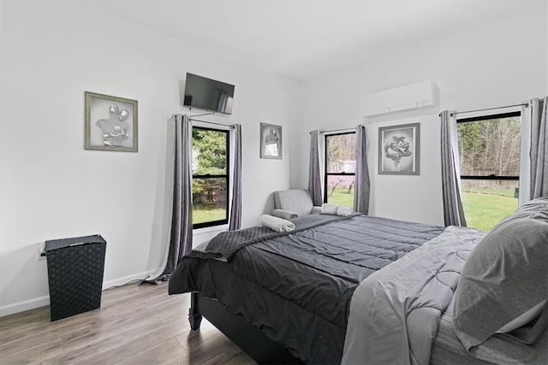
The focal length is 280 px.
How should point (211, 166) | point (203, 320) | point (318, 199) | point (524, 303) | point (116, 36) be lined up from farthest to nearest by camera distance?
point (318, 199) → point (211, 166) → point (116, 36) → point (203, 320) → point (524, 303)

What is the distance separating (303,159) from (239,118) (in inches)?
59.5

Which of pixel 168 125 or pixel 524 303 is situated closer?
pixel 524 303

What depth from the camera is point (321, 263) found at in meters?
1.61

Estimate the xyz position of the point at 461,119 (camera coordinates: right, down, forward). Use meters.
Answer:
(2.24, -0.76, 3.30)

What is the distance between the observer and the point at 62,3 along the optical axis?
2.64 metres

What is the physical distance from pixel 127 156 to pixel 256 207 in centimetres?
202

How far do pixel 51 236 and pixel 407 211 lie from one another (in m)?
4.10

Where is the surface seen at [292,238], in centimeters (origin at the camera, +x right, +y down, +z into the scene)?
(15, 45, 221)

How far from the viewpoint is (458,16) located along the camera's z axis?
117 inches

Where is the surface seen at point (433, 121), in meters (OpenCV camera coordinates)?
(2.02, -0.77, 3.50)

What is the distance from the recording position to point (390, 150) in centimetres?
390

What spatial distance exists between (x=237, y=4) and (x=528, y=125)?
316 cm

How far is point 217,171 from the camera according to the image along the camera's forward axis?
401 centimetres

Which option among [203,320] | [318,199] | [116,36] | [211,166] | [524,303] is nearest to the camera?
[524,303]

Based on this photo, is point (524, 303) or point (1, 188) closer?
point (524, 303)

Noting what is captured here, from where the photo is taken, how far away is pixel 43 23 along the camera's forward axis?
8.36 feet

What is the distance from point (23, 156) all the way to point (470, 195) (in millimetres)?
4703

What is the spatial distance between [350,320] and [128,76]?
10.6ft

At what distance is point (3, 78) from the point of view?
238cm

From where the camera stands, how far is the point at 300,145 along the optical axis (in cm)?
511

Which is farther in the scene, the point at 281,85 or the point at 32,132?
the point at 281,85

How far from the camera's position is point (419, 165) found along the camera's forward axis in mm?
3631
